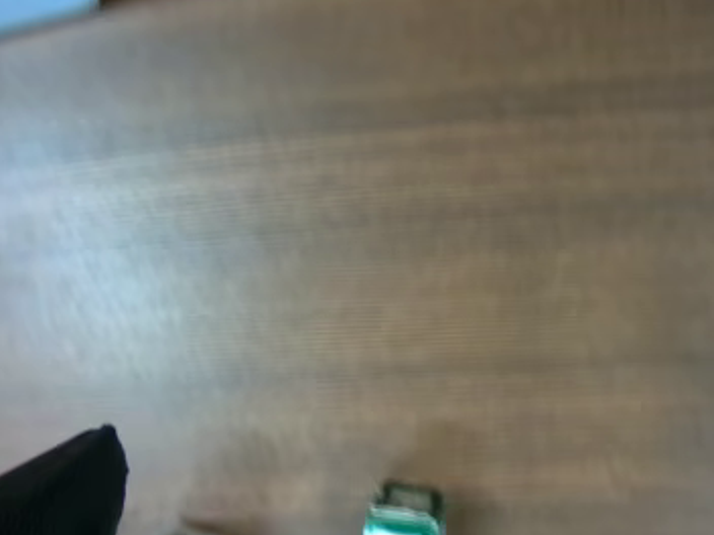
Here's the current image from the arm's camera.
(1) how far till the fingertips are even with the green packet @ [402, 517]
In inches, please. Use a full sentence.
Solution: The approach depth from the fingertips to the green packet @ [402, 517] is about 3.7 in.
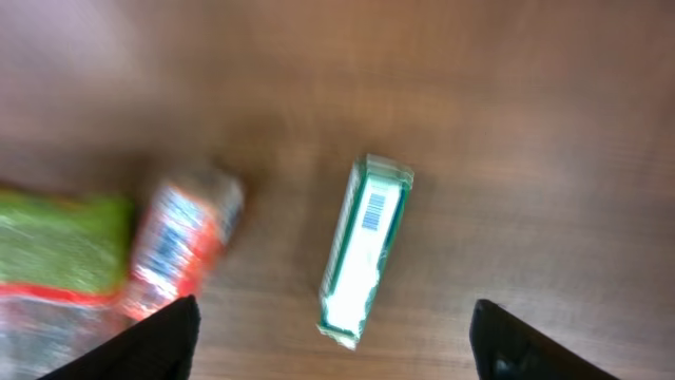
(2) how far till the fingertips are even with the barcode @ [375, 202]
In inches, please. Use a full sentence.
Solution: The approach depth from the fingertips to the barcode @ [375, 202] is about 3.2 in.
